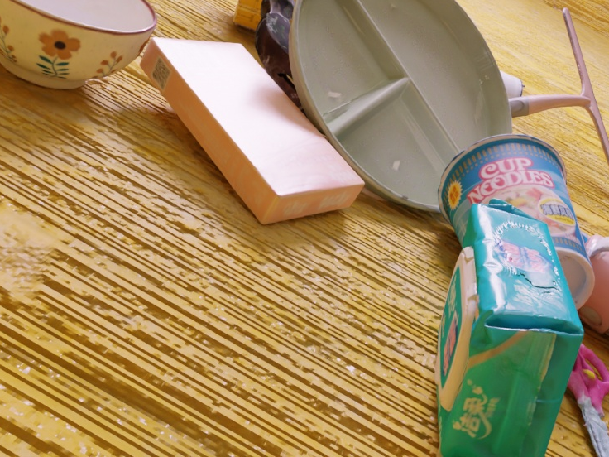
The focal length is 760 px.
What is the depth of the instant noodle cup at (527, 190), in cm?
52.3
